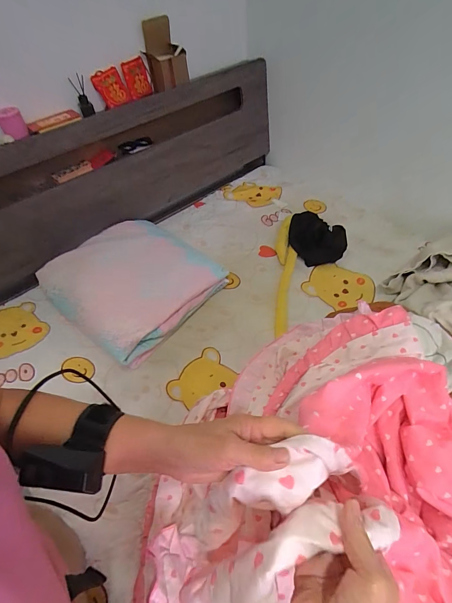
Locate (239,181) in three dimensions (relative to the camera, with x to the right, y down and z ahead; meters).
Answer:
(0.069, -0.594, 1.559)

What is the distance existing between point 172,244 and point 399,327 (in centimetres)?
76.2

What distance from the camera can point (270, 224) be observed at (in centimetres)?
137.6

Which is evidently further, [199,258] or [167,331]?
[199,258]

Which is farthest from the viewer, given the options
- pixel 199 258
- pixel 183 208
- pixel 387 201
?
pixel 183 208

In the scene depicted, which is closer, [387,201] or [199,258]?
[199,258]

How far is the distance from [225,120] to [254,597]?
1.602m

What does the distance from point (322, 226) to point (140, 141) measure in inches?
30.93

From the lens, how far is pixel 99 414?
1.033 feet

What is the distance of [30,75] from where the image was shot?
3.490 feet

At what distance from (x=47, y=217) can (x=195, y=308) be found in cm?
63.5

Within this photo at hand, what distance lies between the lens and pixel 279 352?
903 mm

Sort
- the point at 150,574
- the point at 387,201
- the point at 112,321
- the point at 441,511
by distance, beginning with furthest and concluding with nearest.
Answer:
1. the point at 387,201
2. the point at 112,321
3. the point at 150,574
4. the point at 441,511

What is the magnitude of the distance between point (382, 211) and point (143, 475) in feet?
4.246

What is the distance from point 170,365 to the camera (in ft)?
3.186

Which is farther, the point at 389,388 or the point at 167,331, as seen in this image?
the point at 167,331

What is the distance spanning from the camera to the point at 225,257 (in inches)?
47.96

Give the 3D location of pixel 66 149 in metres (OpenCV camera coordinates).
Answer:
(-0.544, -0.517, 1.072)

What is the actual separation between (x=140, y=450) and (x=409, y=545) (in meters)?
0.466

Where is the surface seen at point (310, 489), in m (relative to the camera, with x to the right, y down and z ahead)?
(0.074, 0.165, 0.276)

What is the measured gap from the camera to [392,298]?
1.050m

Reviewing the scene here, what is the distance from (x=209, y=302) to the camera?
114.6 cm

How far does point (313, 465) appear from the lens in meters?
0.279
